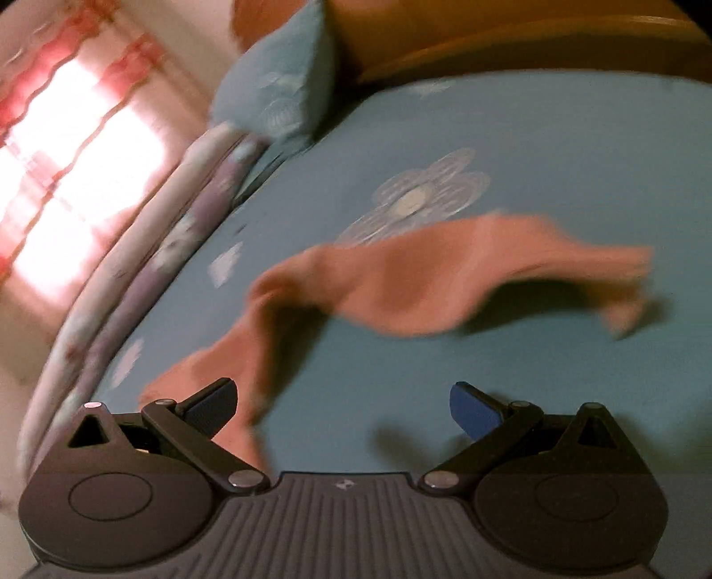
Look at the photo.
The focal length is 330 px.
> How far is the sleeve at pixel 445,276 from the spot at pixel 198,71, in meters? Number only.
2.468
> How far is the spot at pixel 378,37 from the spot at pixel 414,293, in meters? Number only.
0.607
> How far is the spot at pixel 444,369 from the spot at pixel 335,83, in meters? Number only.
0.780
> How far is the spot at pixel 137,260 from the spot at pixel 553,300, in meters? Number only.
0.941
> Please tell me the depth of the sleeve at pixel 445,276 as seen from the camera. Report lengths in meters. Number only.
0.207
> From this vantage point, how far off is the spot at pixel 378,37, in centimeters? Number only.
50.4
